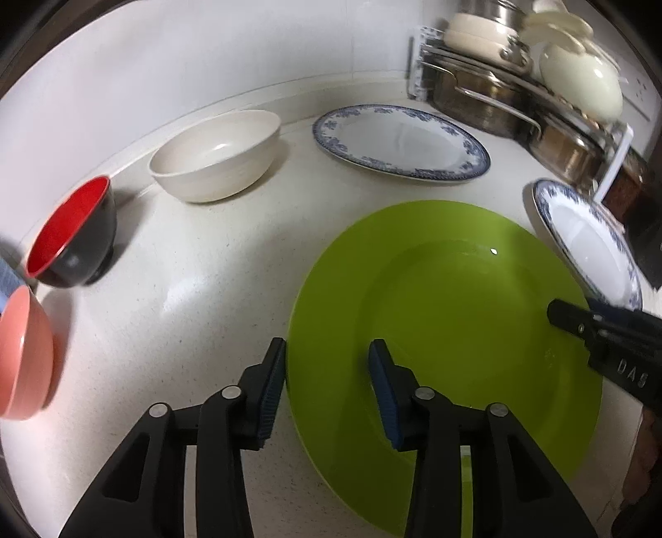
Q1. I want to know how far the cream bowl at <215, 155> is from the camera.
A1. 22.7 centimetres

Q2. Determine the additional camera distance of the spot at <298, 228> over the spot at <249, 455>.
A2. 8.3 centimetres

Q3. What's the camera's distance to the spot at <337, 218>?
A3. 18.9 centimetres

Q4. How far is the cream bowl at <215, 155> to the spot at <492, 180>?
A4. 30.5 centimetres

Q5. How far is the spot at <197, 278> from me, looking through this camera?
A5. 16.1 centimetres

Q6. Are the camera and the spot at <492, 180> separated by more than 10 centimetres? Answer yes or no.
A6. yes

